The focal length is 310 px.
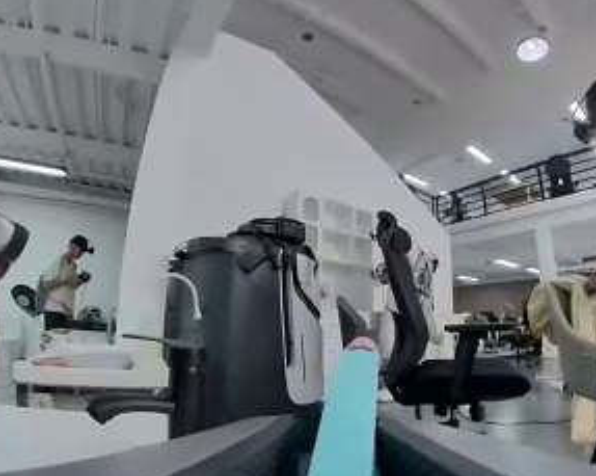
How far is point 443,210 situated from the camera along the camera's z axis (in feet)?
24.483

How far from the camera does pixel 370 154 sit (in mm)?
4061

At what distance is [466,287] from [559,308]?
9.169 meters

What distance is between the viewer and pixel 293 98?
3.591 meters

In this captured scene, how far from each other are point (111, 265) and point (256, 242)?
4.149m

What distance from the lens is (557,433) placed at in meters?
1.294

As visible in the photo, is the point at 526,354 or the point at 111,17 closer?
the point at 111,17

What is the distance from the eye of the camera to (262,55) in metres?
3.512

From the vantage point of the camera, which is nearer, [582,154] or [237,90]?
[237,90]

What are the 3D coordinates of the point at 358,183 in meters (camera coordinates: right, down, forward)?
(0.736, -0.675, 3.790)

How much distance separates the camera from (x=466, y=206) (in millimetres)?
6953

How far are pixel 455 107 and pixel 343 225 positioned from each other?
5.842 m

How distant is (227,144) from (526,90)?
717.0 centimetres

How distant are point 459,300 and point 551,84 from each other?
644.5cm

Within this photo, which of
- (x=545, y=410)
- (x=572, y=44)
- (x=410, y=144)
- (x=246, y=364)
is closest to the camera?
(x=246, y=364)

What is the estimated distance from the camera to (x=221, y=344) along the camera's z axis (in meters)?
1.337

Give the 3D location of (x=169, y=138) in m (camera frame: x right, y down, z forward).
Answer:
(-0.817, -0.628, 1.904)

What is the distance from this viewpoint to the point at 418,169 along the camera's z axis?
9.417 metres

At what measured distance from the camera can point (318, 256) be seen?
3157 mm

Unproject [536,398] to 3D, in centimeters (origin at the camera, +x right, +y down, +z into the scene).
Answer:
(212.7, 144.9, 212.1)

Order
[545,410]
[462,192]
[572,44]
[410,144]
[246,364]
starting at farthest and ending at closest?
1. [410,144]
2. [462,192]
3. [572,44]
4. [545,410]
5. [246,364]

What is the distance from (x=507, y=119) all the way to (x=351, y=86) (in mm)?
4139
